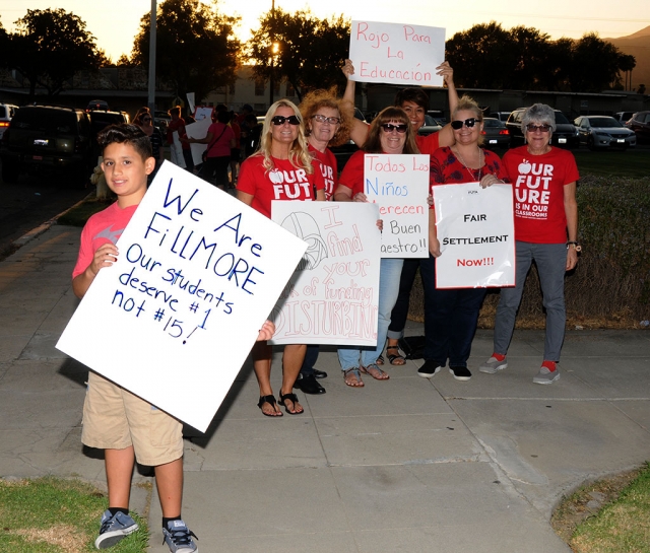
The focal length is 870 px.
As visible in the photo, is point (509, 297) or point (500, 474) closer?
point (500, 474)

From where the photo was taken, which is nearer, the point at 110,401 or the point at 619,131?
the point at 110,401

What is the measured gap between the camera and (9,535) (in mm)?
3844

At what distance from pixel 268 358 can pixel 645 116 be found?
147 feet

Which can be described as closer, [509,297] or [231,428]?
[231,428]

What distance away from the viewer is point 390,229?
6.25 m

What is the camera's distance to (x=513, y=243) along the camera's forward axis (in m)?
6.38

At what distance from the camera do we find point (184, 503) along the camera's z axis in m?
4.30

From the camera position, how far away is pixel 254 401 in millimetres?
5895

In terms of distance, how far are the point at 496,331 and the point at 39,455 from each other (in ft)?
11.7

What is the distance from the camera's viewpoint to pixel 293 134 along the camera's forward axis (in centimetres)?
545

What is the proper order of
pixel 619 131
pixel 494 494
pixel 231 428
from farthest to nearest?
pixel 619 131
pixel 231 428
pixel 494 494

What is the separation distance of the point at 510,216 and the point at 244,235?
321cm

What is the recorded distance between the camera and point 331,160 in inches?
240

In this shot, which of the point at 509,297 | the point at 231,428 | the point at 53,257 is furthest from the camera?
the point at 53,257

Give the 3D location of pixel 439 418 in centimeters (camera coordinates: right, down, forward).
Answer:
(74, 91, 562)

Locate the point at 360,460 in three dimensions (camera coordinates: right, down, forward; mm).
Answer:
(197, 1032, 4906)

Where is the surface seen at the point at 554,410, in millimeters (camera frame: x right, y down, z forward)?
(1537, 900, 5863)

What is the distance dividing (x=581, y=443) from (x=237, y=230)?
9.20 ft

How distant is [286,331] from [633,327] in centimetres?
416

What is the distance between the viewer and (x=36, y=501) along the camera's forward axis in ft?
13.7

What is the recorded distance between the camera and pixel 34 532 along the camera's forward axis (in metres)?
3.89

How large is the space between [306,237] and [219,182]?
1304cm
